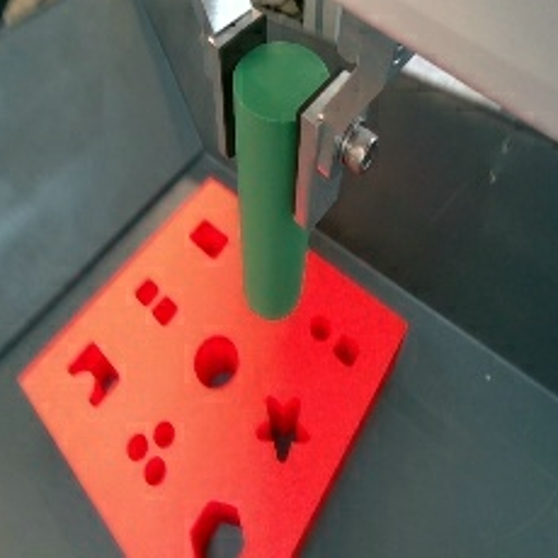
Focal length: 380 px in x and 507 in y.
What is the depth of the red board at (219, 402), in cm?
29.4
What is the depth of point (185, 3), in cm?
42.3
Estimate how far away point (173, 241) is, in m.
0.37
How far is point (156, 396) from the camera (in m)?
0.29
